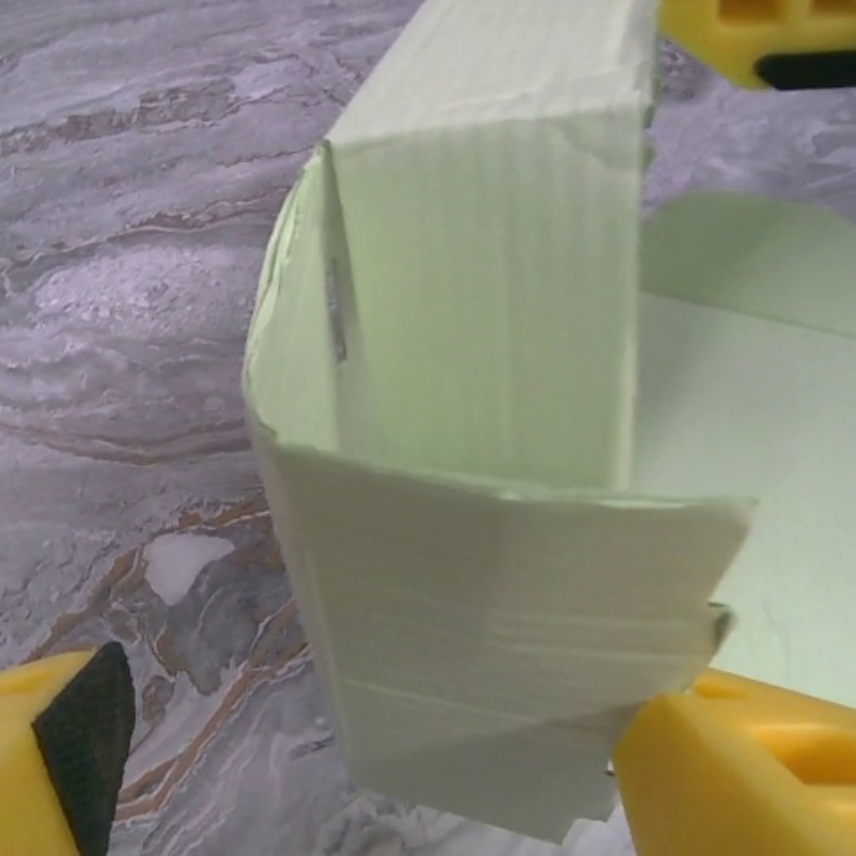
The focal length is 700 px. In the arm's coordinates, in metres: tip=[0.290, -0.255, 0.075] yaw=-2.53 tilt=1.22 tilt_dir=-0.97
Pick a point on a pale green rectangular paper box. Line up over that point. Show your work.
Pale green rectangular paper box: at (512, 516)
Where the gripper would land: (362, 692)
Offset right in the picture: about 0.011 m
Offset up in the picture: about -0.003 m
Picture right, in the arm's axes = (cos(yaw), sin(yaw)) = (cos(-2.53), sin(-2.53)) = (-0.819, -0.574)
Picture up, in the arm's axes = (-sin(yaw), cos(yaw)) = (0.574, -0.819)
Move = offset right * picture right + offset up * picture up = 0.011 * (-0.819, -0.574) + (-0.003) * (0.574, -0.819) = (-0.011, -0.004) m
Target = tip + move = (0.290, -0.255) + (-0.011, -0.004) = (0.279, -0.259) m
Length of the move = sqrt((-0.011)^2 + (-0.004)^2) = 0.012 m
Already lined up (within 0.02 m)? 0.012 < 0.02, so yes
